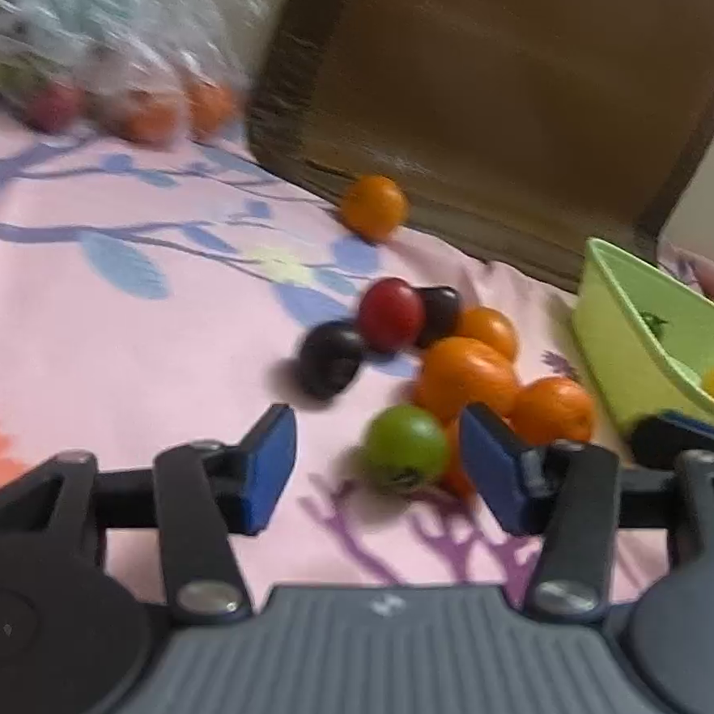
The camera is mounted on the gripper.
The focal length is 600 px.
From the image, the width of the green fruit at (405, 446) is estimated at 2.7 centimetres.
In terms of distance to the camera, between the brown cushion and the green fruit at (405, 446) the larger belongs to the brown cushion.
